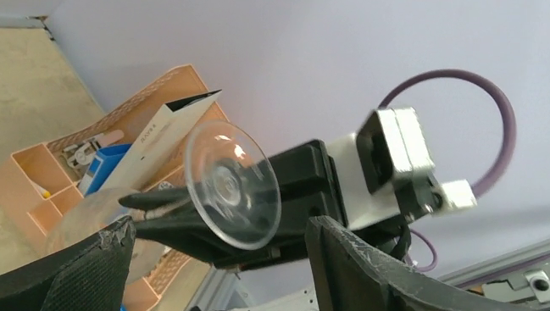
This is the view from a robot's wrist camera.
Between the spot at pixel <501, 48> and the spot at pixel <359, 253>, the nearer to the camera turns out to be the spot at pixel <359, 253>.
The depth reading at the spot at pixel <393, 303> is 7.7 cm.
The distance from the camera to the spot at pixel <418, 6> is 70.3 cm.
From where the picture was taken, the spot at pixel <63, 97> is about 76.7 cm away.
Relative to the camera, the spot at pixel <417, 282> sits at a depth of 8.6 cm.
